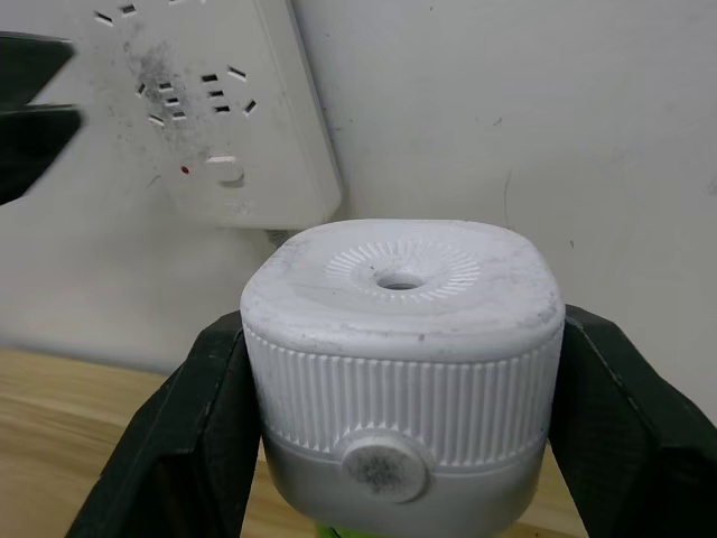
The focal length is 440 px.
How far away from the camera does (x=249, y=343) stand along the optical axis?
0.074 metres

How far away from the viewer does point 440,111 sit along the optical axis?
0.586 ft

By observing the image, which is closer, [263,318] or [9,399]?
[263,318]

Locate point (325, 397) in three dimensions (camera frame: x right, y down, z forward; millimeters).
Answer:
(-5, 19, 66)

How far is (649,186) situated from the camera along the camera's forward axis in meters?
0.170

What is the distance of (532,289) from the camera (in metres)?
0.072

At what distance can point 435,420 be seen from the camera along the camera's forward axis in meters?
0.064

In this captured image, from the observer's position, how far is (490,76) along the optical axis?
0.541ft

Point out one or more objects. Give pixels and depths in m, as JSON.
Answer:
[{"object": "mosquito repellent heater", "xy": [402, 348], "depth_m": 0.061}]

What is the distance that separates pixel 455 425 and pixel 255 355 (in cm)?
3.3

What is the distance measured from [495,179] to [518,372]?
140mm

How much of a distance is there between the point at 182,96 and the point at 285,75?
0.161ft

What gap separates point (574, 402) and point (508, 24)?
135 mm

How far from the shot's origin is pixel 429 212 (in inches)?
8.17

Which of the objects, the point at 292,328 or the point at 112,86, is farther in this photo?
the point at 112,86

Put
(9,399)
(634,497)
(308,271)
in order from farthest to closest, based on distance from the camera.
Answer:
1. (9,399)
2. (308,271)
3. (634,497)

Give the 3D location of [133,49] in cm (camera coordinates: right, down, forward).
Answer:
(-9.1, -8.8, 17.2)

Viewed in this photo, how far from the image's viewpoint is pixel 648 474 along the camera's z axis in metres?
0.059
